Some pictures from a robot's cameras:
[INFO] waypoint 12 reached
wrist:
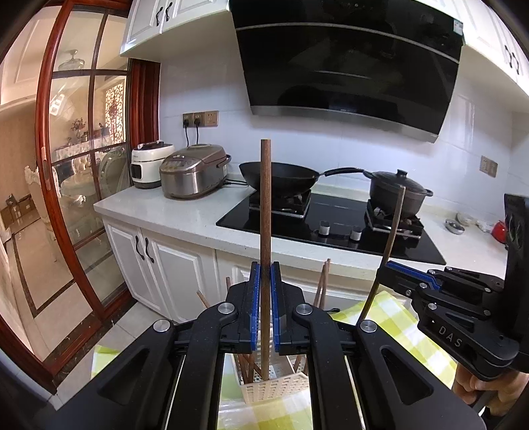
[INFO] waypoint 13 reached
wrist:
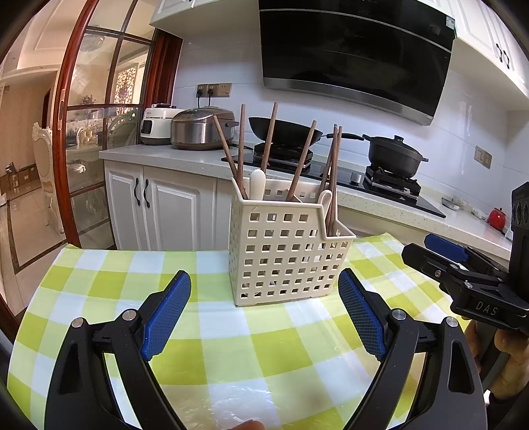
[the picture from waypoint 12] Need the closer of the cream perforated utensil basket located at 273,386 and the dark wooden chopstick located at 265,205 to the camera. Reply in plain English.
Out of the cream perforated utensil basket located at 273,386 and the dark wooden chopstick located at 265,205, closest to the camera is the dark wooden chopstick.
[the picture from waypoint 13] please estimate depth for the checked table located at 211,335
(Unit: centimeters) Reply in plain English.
The z-distance from the camera to the checked table located at 211,335 is 19.6 cm.
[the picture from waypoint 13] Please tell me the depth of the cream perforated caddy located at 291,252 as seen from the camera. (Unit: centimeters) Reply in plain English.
Measured from the camera, the cream perforated caddy located at 291,252 is 22.1 cm away.
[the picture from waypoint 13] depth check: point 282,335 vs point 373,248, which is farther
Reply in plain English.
Of point 282,335 and point 373,248, the more remote from the camera is point 373,248.
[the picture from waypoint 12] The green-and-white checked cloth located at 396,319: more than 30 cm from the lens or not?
yes
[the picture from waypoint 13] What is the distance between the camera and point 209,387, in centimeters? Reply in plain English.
Point 209,387 sits 13.7 cm from the camera.
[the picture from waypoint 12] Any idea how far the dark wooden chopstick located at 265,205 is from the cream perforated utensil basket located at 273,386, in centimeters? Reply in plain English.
The actual distance between the dark wooden chopstick located at 265,205 and the cream perforated utensil basket located at 273,386 is close to 25.8 cm.
